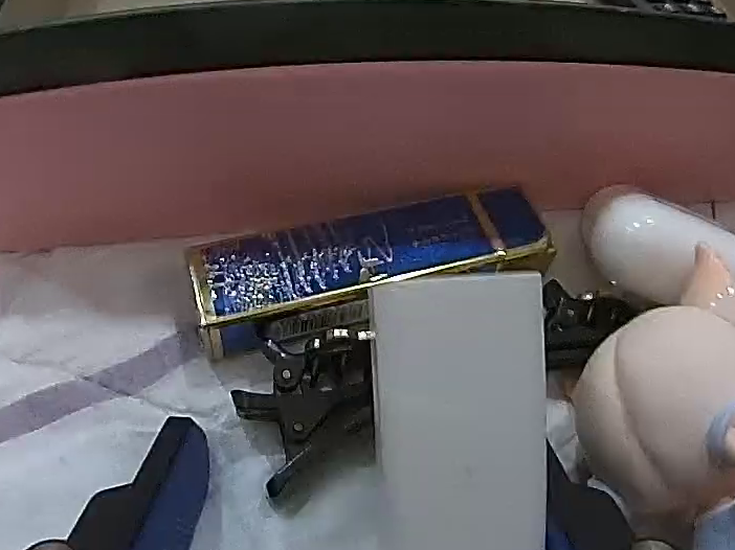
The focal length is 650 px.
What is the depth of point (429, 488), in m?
0.08
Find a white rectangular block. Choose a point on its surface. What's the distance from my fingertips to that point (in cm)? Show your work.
Where the fingertips would meet: pixel (345, 434), depth: about 13.1 cm
White rectangular block: pixel (457, 354), depth: about 8.4 cm
Forward = object depth - fingertip depth = 8.4 - 13.1 = -4.7 cm
Right of the fingertips: about 1.5 cm
Down from the fingertips: about -2.3 cm
Straight-line distance = sqrt(forward^2 + right^2 + down^2) = sqrt((-4.7)^2 + 1.5^2 + (-2.3)^2) = 5.4 cm
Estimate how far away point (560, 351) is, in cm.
13.3
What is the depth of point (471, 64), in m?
0.12
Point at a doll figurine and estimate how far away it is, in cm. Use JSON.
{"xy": [707, 444], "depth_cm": 8.9}
